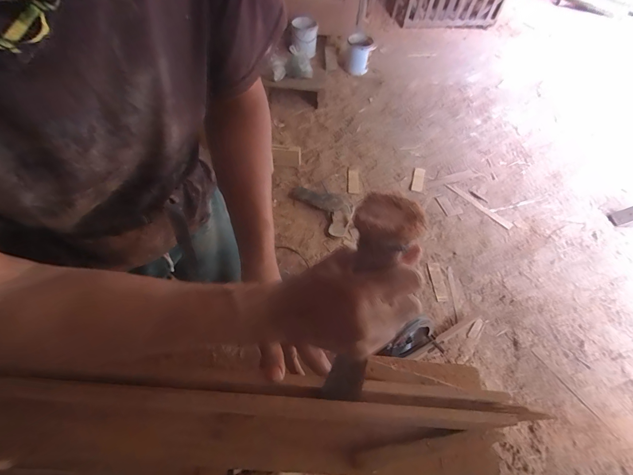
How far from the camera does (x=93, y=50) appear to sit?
19.3 cm

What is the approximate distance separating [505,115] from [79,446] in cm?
254.2

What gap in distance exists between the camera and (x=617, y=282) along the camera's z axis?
1389mm

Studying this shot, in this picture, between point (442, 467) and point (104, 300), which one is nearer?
point (104, 300)

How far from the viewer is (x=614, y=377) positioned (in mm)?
1154

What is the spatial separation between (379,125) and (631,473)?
5.996 feet

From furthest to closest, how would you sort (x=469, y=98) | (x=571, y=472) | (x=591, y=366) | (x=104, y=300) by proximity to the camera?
(x=469, y=98) → (x=591, y=366) → (x=571, y=472) → (x=104, y=300)

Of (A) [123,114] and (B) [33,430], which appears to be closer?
(A) [123,114]

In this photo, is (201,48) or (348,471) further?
(348,471)

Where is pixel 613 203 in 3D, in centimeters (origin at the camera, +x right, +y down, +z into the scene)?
(159.3, -18.2, 169.3)

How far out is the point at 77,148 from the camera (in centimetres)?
23.1

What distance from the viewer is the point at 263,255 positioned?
379 millimetres

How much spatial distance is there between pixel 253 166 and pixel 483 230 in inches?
59.23

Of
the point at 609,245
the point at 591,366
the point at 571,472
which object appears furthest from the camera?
the point at 609,245

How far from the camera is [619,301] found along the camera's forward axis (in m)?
1.336

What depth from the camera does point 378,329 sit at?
0.238 meters

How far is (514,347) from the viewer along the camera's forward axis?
1237mm

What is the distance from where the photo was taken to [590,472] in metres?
1.001

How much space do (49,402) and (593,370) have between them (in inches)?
64.54

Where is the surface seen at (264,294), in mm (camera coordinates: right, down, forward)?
(-48, 53, 277)

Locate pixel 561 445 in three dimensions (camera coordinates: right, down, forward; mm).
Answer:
(842, 718, 1053)

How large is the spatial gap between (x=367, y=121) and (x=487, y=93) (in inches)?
32.84

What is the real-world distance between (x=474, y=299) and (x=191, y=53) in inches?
56.66
